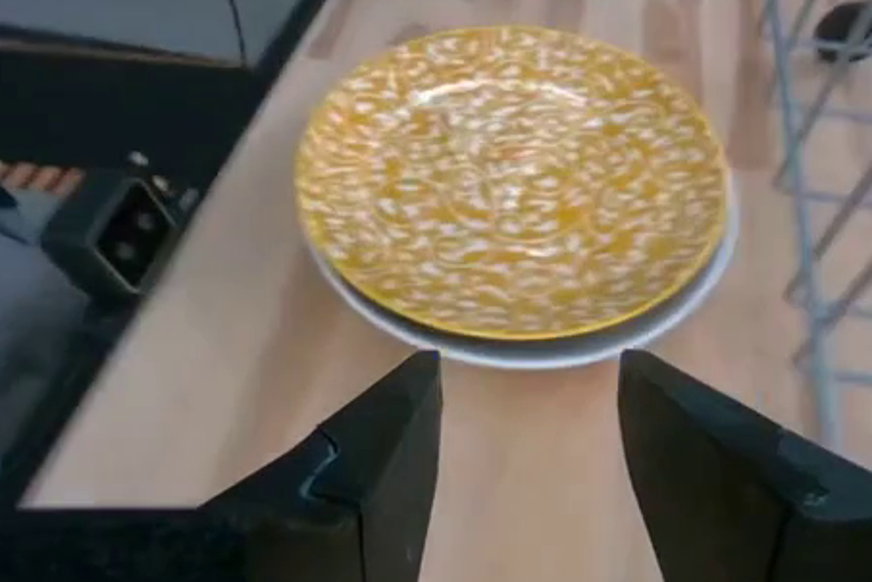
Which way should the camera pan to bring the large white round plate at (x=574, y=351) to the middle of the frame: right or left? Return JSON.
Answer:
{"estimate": "right"}
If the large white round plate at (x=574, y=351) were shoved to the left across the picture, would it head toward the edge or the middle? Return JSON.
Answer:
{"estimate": "the middle"}
